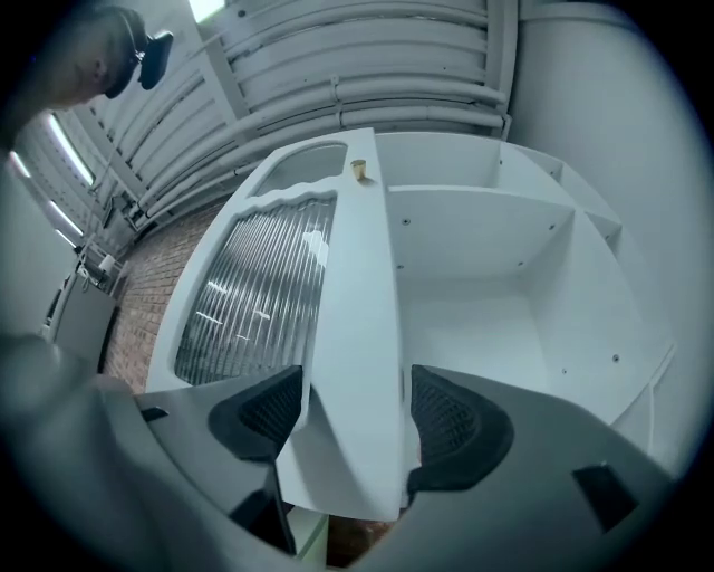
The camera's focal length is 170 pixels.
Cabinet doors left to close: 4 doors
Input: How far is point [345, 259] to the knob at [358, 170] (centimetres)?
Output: 13.7
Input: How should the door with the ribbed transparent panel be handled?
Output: Gently, avoiding pressure on the panel.
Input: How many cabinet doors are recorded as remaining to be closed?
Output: There are 4 doors left to close.
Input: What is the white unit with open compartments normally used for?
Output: Storing or displaying items.
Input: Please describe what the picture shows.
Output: A two-jawed gripper is positioned before a white cabinet with an open door and empty compartments, while a person wearing something dark on the head is partly visible at the upper left.
